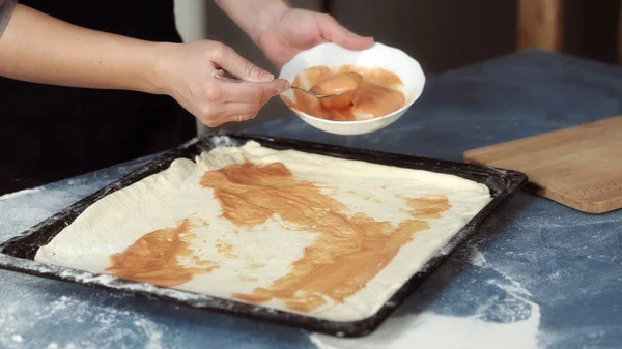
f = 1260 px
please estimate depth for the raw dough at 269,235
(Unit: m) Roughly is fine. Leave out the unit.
1.32
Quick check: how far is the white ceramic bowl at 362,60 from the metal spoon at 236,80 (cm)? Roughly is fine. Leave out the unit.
24
